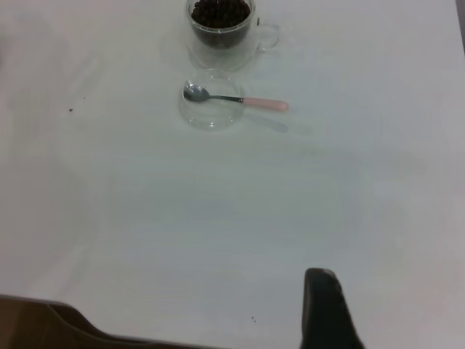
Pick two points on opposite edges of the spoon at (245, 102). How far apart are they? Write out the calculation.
Actual size ~ 13.0 cm
Endpoints: (184, 89), (282, 111)
Size in pixels = sqrt((282 - 184)**2 + (111 - 89)**2) = 100 px
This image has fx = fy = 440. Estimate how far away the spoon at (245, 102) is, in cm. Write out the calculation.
Depth = focal length * actual size / size in pixels = 440 * 13.0 / 100 = 57.2 cm
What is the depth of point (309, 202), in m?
0.504
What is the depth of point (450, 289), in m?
0.455
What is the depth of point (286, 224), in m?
0.492
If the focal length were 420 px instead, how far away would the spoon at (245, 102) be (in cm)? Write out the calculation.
Depth = focal length * actual size / size in pixels = 420 * 13.0 / 100 = 54.6 cm
